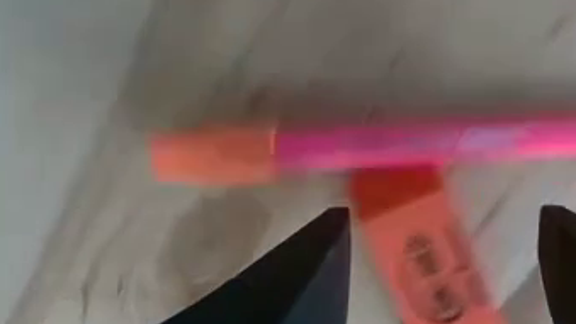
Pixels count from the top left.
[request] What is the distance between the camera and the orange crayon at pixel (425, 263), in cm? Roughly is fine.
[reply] 12 centimeters
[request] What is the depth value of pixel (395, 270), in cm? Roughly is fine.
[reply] 12 centimeters
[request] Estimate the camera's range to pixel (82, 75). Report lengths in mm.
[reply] 115 millimeters
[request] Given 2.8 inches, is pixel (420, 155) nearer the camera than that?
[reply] no
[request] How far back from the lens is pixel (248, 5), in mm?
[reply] 107 millimeters
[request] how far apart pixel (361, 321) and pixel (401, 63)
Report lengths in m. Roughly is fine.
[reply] 0.06 meters
